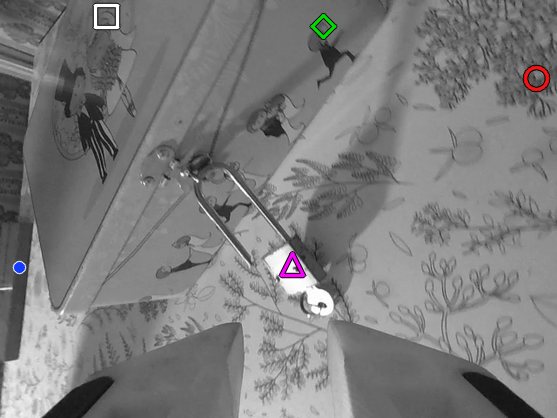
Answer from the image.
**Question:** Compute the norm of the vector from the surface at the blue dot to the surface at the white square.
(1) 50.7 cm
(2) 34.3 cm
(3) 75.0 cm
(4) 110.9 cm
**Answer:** 1

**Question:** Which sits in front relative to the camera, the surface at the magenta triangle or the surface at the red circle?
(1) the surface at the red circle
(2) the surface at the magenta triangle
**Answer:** 1

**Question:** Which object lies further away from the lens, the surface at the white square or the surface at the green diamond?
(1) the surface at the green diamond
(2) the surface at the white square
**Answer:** 2

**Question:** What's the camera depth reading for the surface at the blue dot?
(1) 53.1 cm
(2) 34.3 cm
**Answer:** 1

